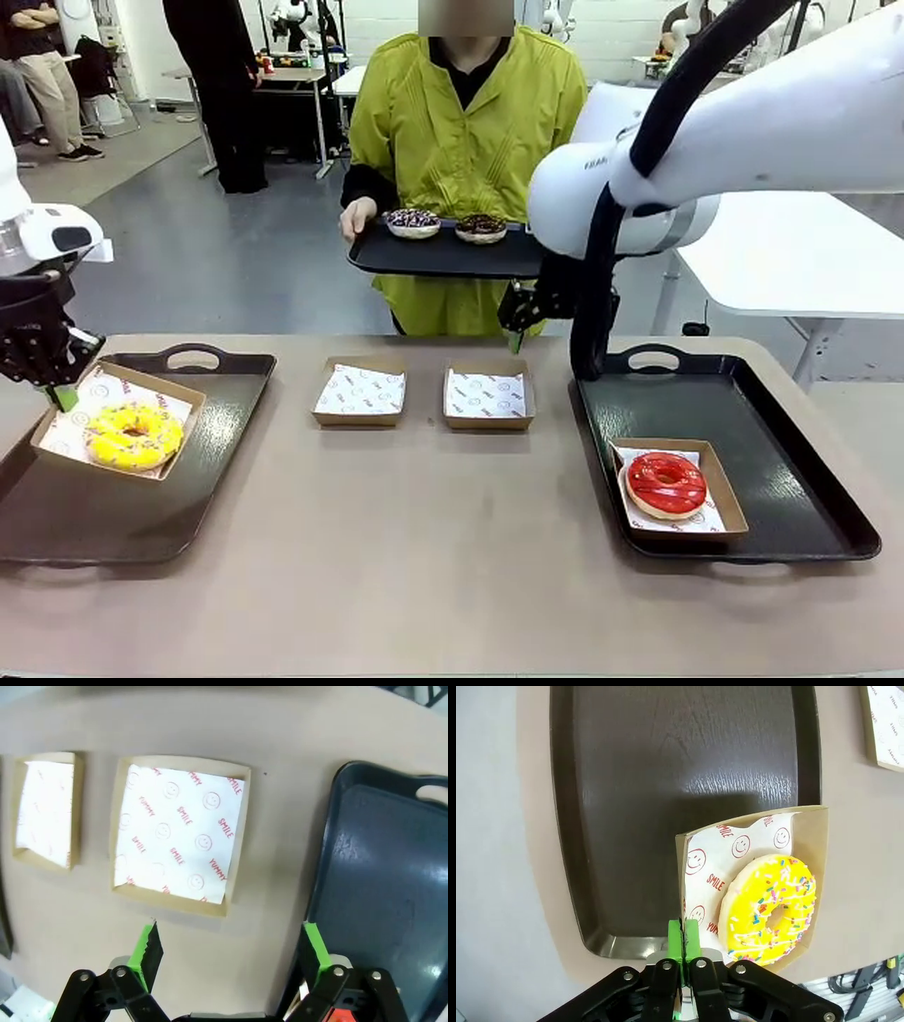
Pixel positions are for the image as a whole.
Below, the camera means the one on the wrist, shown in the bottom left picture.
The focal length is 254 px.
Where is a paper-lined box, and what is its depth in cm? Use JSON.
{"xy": [179, 833], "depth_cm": 26.2}
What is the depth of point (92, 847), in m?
0.28
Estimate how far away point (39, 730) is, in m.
0.26
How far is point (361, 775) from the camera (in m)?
0.21
